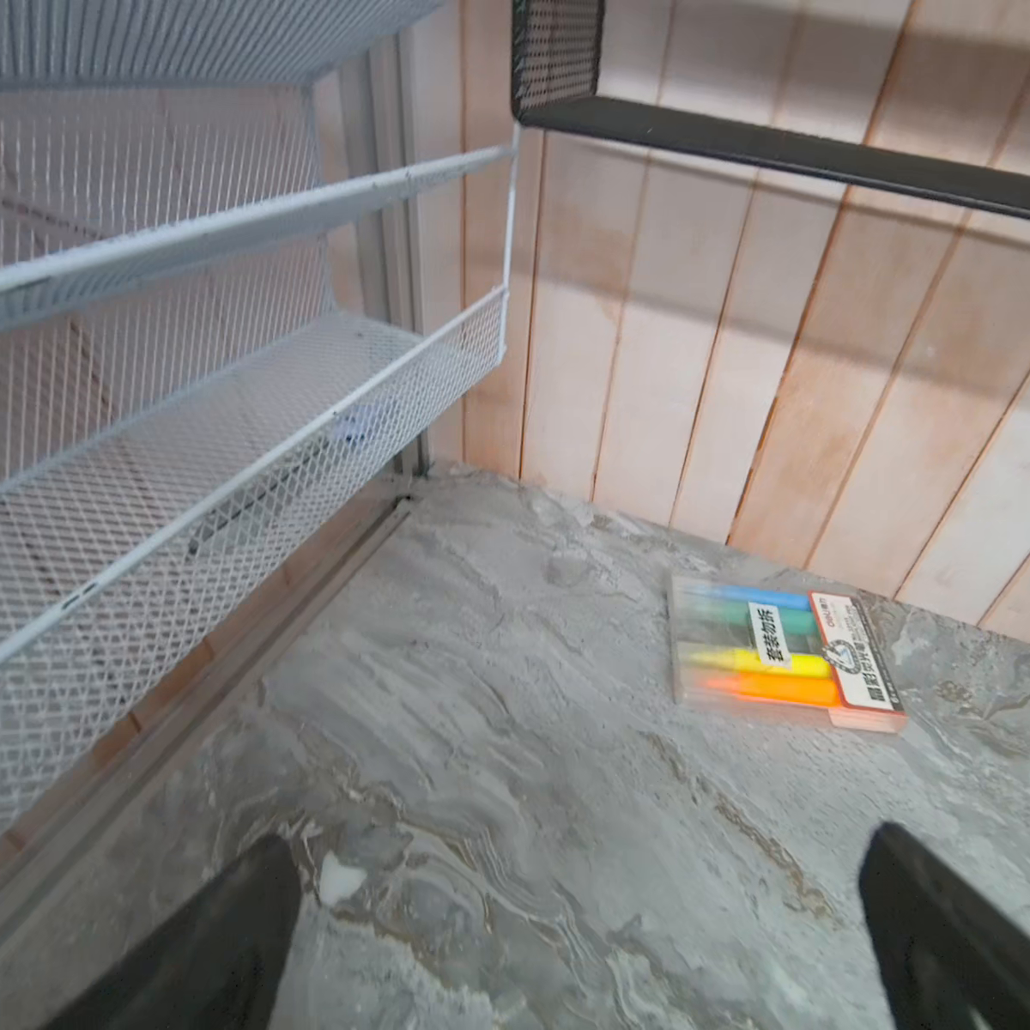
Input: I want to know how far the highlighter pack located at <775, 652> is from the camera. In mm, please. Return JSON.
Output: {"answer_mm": 354}
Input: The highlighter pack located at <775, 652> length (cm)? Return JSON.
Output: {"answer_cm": 13.4}
